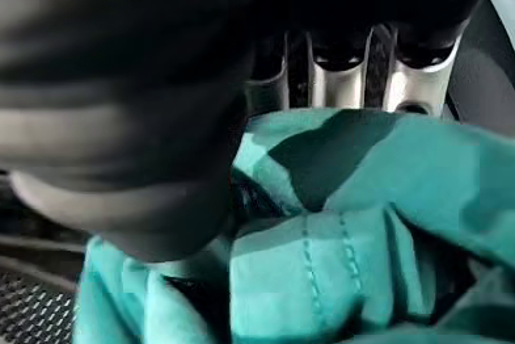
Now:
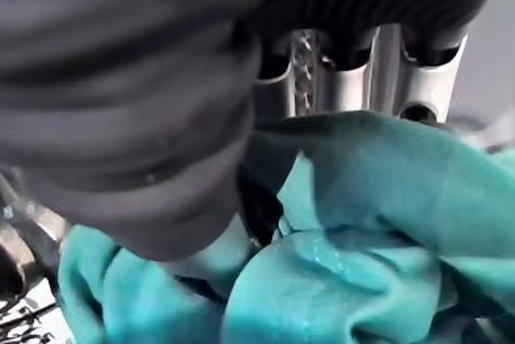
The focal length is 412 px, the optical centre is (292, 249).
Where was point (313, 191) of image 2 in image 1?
moved
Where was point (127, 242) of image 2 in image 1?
on the gripper
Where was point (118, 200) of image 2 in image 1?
on the gripper
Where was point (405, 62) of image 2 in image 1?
on the gripper
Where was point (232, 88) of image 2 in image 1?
on the gripper
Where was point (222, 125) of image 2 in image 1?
on the gripper
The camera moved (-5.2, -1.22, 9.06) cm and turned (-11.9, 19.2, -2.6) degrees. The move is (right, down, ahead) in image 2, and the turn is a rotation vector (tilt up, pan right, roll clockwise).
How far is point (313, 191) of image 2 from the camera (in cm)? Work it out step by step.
Match in image 1: it moved, so can't triangulate
Depth: about 7.9 cm
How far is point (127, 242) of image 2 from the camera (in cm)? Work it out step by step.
Match in image 1: it moves with the camera, so can't triangulate
Depth: about 6.2 cm
